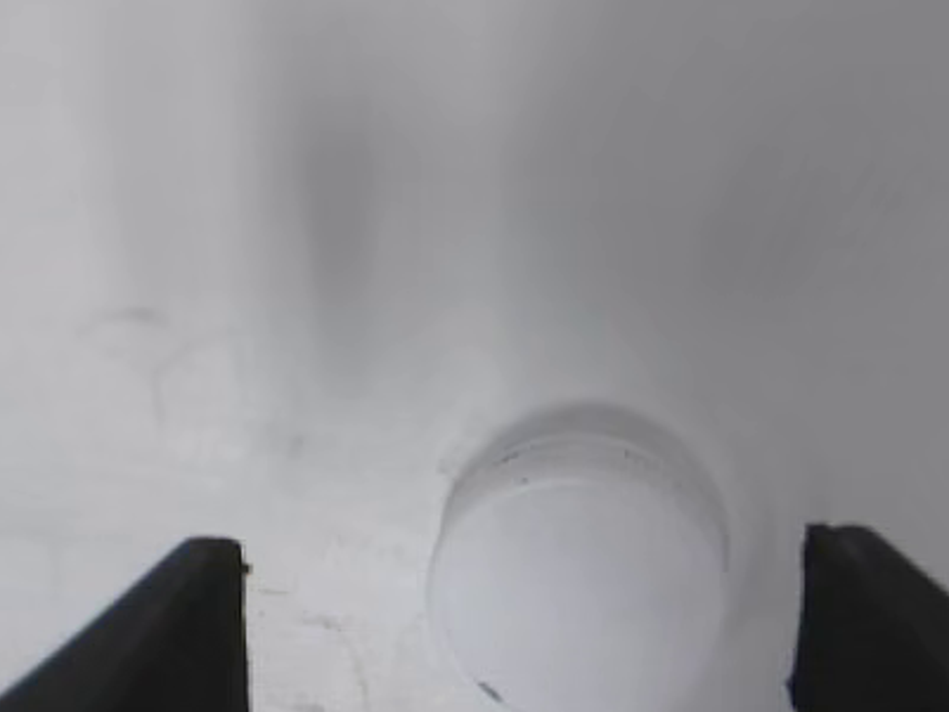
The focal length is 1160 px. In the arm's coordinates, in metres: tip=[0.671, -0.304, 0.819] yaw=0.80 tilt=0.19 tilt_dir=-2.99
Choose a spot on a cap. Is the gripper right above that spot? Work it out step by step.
Cap: pixel (578, 559)
Where the gripper would land: (558, 492)
Gap right in the image ≈ 0.003 m
Gap up in the image ≈ -0.010 m
Image right, in the arm's axes = (cos(yaw), sin(yaw)) = (cos(0.80), sin(0.80)) = (0.697, 0.717)
Image up, in the arm's axes = (-sin(yaw), cos(yaw)) = (-0.717, 0.697)
Move = gap right · image right + gap up · image up = 0.003 · (0.697, 0.717) + (-0.010) · (-0.717, 0.697) = (0.009, -0.005) m
Goal = tip + move = (0.671, -0.304) + (0.009, -0.005) = (0.680, -0.309) m
Distance to move = √(0.009² + (-0.005)²) = 0.010 m
Lined up (within 0.02 m)? 0.010 < 0.02, so yes
